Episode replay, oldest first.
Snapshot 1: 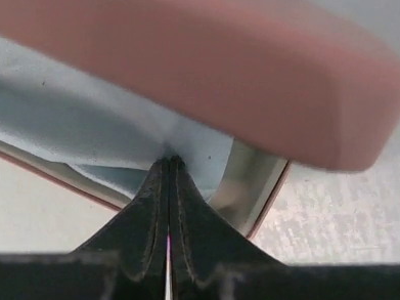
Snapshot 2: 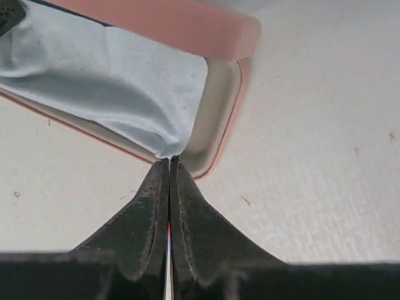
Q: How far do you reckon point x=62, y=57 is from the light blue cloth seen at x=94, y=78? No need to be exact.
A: 2 cm
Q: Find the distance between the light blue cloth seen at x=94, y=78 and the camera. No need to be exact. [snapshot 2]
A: 23 cm
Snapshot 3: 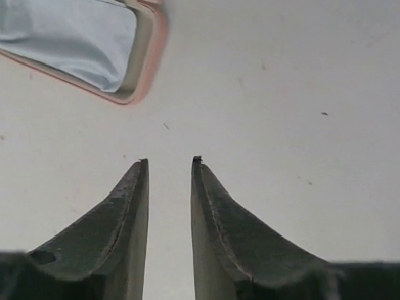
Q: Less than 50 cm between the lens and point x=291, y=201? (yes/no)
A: Yes
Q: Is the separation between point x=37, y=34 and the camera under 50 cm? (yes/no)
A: Yes
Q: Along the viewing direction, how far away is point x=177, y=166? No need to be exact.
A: 30 cm
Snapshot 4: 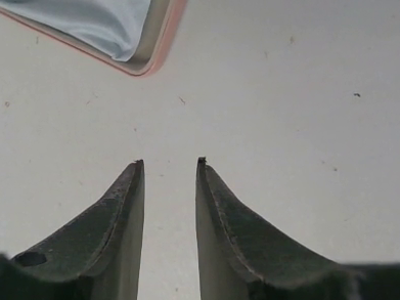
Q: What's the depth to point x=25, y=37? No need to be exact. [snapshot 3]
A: 32 cm
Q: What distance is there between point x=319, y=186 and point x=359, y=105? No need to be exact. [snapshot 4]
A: 5 cm
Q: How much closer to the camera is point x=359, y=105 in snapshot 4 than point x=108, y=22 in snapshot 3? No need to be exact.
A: 5 cm
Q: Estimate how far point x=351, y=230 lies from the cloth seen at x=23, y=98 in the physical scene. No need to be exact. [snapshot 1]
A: 12 cm
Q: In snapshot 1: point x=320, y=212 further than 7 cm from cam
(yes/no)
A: Yes
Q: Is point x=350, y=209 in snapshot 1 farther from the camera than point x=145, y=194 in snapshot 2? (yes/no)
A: Yes
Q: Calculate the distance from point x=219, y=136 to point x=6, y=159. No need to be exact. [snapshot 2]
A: 14 cm
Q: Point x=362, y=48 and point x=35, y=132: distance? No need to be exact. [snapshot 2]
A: 18 cm
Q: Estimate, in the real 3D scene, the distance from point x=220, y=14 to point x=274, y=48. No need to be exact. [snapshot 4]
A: 4 cm
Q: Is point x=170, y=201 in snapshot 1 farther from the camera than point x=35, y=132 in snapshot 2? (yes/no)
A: No
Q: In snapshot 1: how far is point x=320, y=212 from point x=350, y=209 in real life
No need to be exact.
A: 1 cm
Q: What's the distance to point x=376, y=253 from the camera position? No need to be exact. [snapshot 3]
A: 26 cm
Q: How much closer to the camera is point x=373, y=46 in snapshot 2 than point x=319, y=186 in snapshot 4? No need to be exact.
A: 6 cm
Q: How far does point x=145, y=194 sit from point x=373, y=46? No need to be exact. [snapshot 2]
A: 13 cm
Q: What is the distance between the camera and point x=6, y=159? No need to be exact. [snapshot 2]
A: 27 cm
